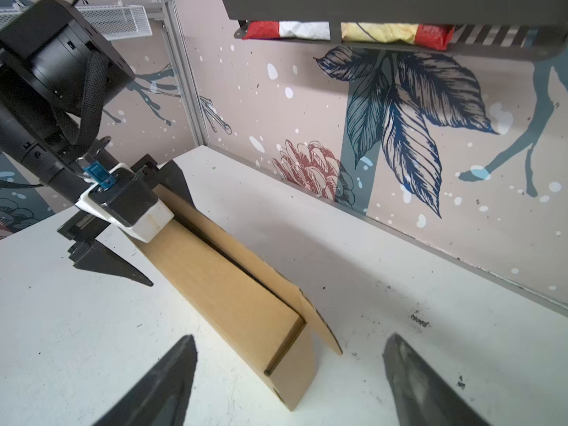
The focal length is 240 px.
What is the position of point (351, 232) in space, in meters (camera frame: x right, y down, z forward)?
(0.142, 0.039, 0.500)

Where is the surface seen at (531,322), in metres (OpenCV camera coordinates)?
(0.371, 0.153, 0.347)

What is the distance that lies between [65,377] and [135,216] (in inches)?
12.64

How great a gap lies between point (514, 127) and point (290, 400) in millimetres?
446

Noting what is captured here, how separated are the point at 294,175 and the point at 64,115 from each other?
503 mm

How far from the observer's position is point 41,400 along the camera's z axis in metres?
0.324

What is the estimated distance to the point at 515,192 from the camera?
0.359 m

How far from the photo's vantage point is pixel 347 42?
0.273 meters

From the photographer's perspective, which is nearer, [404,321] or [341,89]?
[404,321]

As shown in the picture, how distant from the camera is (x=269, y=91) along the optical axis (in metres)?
0.592

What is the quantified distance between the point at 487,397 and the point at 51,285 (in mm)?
700

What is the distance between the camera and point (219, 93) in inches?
28.23

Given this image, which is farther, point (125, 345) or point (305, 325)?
point (125, 345)

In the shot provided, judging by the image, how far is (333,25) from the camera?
0.876 ft

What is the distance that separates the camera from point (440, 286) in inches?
15.70

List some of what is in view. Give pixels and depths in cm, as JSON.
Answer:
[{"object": "back wall", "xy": [431, 221], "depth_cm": 46.7}, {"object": "long panel", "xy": [246, 254], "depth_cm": 22.4}]

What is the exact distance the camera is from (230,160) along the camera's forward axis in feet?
2.449

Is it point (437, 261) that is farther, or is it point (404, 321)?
point (437, 261)
